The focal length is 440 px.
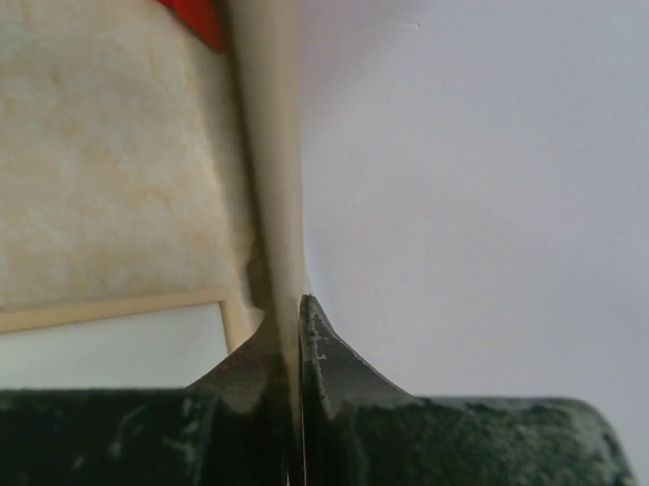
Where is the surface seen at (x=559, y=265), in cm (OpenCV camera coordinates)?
(26.6, 2.6, 50.4)

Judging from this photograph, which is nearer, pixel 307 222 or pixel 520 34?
pixel 520 34

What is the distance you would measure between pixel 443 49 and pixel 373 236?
259 mm

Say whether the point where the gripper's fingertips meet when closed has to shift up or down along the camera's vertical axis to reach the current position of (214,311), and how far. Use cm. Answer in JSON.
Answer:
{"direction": "down", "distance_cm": 6.0}

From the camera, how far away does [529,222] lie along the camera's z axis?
0.517m

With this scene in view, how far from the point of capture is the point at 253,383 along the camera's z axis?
3.07 inches

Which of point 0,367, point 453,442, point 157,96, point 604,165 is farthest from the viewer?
point 157,96

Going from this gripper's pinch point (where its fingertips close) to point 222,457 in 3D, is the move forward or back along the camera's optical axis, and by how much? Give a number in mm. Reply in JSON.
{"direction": "back", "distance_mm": 108}

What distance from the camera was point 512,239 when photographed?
0.529m

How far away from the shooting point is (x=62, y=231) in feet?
1.316

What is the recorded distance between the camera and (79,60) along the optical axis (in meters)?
0.457

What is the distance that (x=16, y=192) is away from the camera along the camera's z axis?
378 mm

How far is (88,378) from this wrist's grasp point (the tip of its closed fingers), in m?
0.332

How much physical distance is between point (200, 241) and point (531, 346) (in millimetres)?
416

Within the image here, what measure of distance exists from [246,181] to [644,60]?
1.558 ft

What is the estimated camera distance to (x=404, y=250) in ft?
1.987

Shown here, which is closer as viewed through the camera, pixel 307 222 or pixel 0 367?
pixel 0 367

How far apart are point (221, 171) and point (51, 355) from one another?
30.6cm

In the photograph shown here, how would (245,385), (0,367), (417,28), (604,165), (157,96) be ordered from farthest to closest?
(417,28), (157,96), (604,165), (0,367), (245,385)

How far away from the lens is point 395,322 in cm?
61.9

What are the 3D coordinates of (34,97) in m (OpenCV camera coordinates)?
(-0.280, -0.141, 0.411)

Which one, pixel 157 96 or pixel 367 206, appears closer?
pixel 157 96

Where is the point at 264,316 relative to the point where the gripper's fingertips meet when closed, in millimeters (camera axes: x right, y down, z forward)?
(-73, 78, 445)

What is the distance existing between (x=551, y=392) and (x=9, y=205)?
1.961 feet

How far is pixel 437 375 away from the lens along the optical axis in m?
0.591

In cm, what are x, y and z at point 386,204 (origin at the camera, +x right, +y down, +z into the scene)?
(8.6, -5.4, 61.5)

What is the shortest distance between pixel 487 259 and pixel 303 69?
392mm
